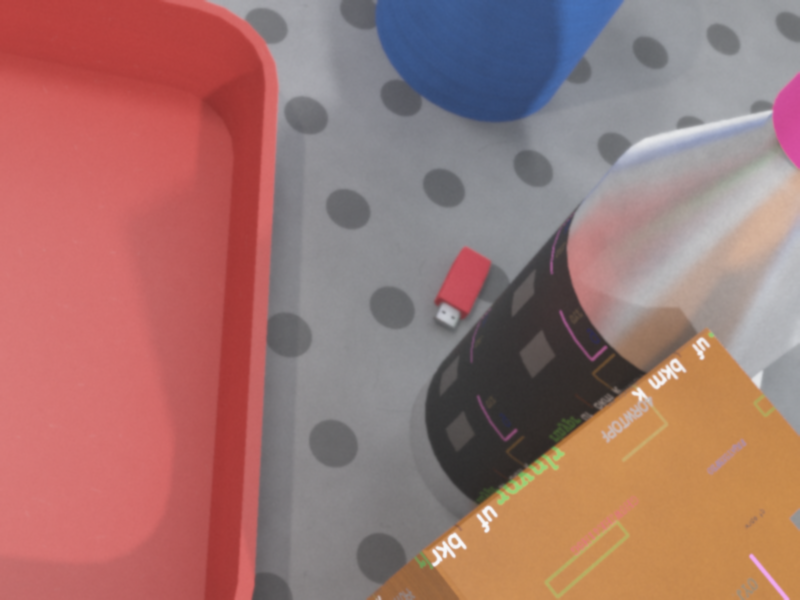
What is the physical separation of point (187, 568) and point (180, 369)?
6.4 centimetres

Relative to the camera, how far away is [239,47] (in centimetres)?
45.8

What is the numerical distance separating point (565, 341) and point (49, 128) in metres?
0.198

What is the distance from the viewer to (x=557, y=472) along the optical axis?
29.1 cm

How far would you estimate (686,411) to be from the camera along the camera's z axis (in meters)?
0.309

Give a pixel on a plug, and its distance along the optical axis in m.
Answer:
[461, 287], 0.486 m

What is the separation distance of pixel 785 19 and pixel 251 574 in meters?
0.374

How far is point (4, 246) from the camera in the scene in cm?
44.0

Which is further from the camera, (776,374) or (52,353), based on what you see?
(776,374)

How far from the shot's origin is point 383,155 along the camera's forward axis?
1.669 ft

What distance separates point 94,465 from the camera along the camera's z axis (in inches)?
16.43

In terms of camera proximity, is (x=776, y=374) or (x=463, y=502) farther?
(x=776, y=374)

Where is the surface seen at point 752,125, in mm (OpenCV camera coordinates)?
(81, -40, 323)

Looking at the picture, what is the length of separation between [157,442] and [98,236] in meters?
0.072

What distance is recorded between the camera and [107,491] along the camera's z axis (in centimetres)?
41.5

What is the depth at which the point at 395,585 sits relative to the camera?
29.0cm

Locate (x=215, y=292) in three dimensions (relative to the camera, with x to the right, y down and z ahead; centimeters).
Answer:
(-6.0, -0.2, 45.7)
